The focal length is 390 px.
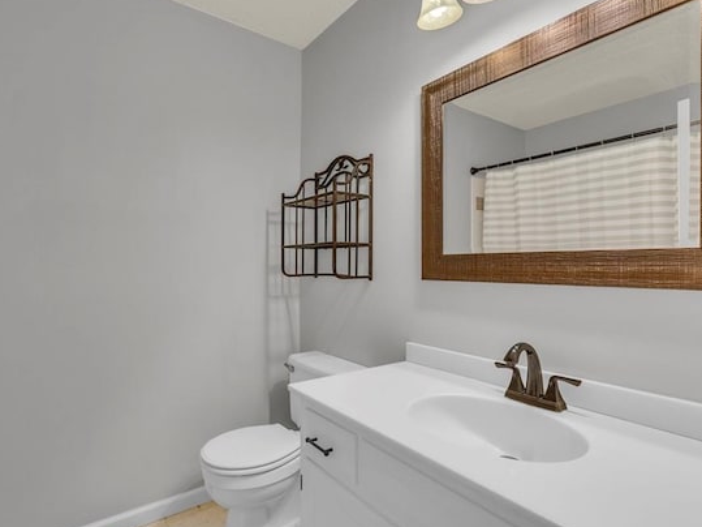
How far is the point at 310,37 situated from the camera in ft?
6.93

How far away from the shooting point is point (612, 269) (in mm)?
1003

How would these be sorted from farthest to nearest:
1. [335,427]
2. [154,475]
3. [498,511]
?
[154,475] → [335,427] → [498,511]

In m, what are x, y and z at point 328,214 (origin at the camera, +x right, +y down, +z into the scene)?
(-0.12, -0.25, 2.00)

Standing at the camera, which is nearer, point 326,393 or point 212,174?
point 326,393

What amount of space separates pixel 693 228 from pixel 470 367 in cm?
68

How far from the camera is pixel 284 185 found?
7.08ft

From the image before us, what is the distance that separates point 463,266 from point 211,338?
1264 millimetres

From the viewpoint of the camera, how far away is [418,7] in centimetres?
153

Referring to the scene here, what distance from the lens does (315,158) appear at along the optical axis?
6.87 feet

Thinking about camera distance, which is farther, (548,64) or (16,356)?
(16,356)

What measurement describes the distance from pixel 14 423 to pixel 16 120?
3.83 feet

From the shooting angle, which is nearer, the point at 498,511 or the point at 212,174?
the point at 498,511

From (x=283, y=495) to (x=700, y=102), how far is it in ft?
5.79

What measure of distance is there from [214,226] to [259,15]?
1057 millimetres

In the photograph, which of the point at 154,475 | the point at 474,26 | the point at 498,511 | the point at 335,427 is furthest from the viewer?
the point at 154,475

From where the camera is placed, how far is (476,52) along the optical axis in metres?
1.33

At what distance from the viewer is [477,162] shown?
1323 mm

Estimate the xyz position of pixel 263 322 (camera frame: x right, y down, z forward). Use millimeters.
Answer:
(-475, 321, 2082)

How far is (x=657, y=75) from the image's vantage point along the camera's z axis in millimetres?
958

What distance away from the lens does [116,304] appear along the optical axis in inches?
65.5

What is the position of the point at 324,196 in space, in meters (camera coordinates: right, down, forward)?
(-0.12, -0.30, 1.77)

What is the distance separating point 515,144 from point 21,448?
6.91 feet
